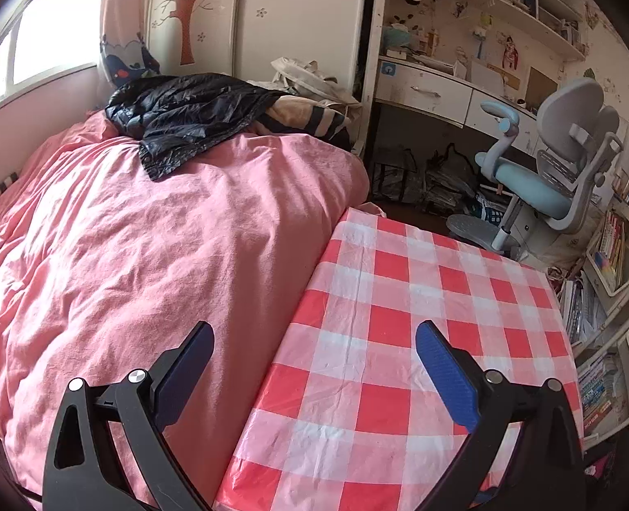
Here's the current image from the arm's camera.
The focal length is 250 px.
**Question:** Is the camera closer to the point at 181,98 than to the point at 332,210? (yes/no)
**Answer:** No

**Question:** Can you tell how far the point at 322,169 is from the camera (cm)? Tell me briefly.
**Answer:** Roughly 49.4 cm from the viewpoint.

**Question:** Give me the range from the camera to the point at 422,372. Answer in cm. Tell me briefly.
**Answer:** 24.5 cm from the camera.

**Question:** What distance is the point at 489,102 from the camera at (cm)? Tell me briefly.
**Answer:** The point at 489,102 sits about 52.7 cm away.

**Question:** Distance of the point at 361,442 from the lens (cm)? Tell me briefly.
**Answer:** 18.5 cm from the camera.

